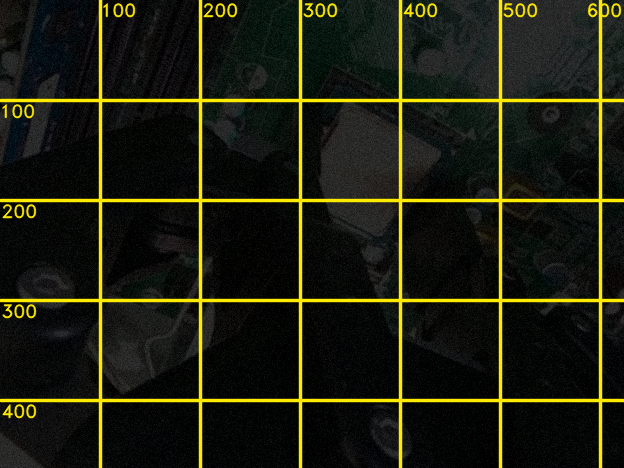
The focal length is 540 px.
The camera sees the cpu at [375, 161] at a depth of 147 mm.
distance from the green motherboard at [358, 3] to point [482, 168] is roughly 59 mm
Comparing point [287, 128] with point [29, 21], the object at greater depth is point [287, 128].
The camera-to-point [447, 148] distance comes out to 150 mm.
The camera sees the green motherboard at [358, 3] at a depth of 133 mm.
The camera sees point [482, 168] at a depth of 157 mm.
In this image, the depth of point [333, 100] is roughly 145 mm.
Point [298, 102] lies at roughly 146 mm from the camera.
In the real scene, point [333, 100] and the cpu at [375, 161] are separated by 20 mm, point to point.
